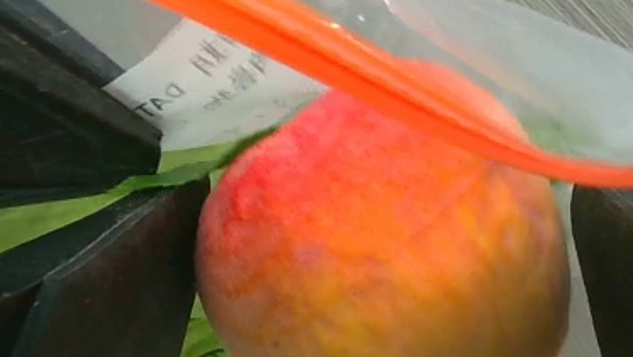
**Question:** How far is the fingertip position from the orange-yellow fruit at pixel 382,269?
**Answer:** 4.4 centimeters

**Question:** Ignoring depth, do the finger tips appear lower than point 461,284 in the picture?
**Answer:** no

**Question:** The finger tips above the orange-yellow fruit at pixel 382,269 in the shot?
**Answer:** yes

